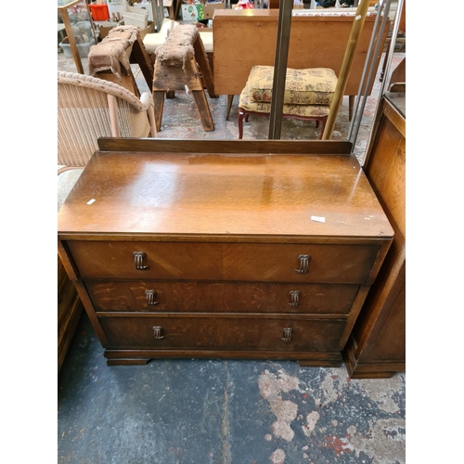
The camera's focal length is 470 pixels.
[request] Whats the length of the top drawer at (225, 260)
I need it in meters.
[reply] 0.92 meters.
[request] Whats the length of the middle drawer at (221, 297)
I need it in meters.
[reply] 0.88 meters.
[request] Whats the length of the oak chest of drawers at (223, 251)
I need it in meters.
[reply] 1.07 meters.
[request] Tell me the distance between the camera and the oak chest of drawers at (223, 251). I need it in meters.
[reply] 1.42 meters.
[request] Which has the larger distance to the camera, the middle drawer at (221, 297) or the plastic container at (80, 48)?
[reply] The plastic container.
